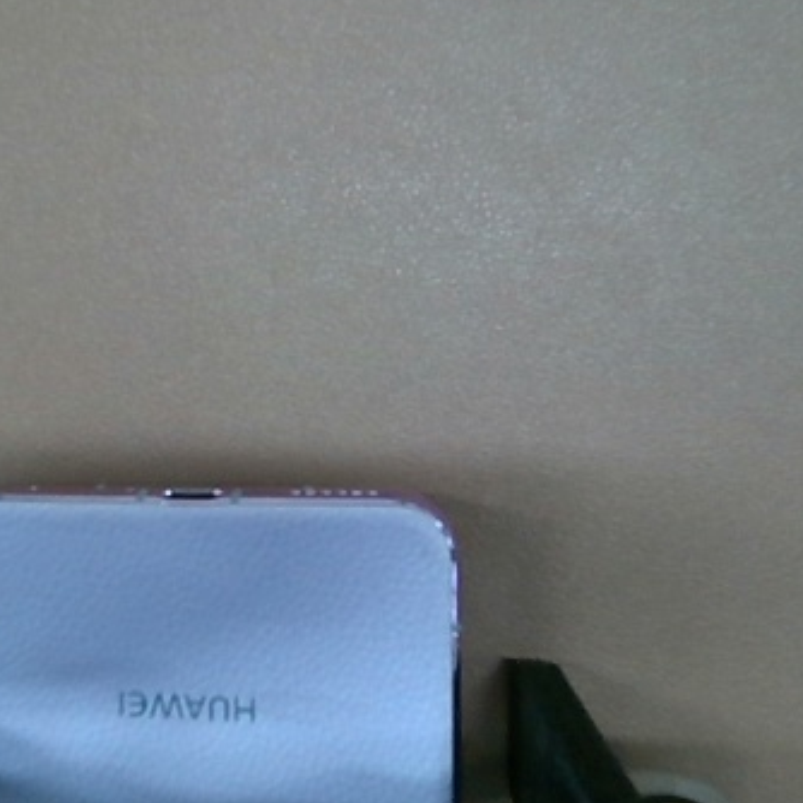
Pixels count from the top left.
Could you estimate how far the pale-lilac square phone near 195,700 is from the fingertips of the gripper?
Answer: 40 millimetres
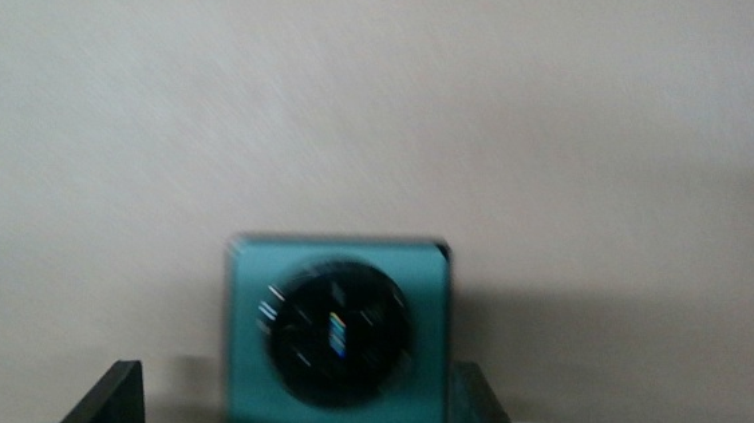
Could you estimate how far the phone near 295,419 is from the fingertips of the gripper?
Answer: 16 millimetres
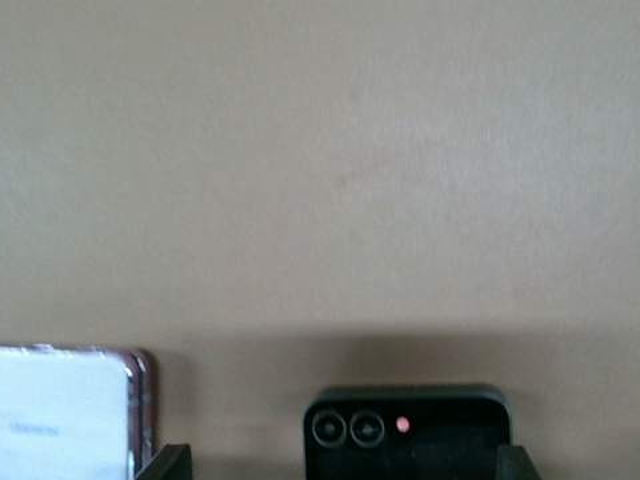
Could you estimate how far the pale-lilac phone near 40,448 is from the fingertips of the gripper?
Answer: 117 millimetres
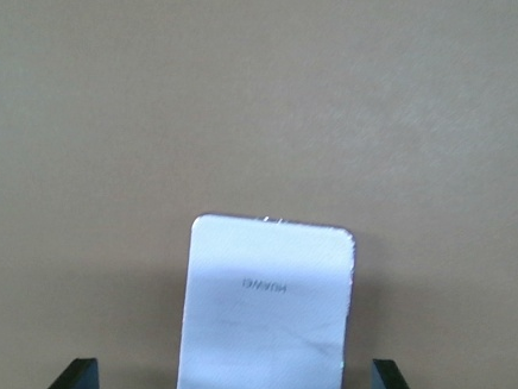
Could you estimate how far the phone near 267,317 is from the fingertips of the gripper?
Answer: 42 millimetres
